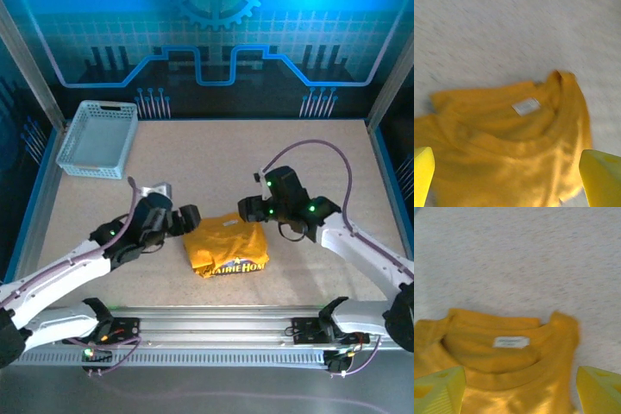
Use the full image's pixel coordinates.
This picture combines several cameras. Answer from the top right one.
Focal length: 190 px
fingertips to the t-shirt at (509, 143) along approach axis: 3.5 inches
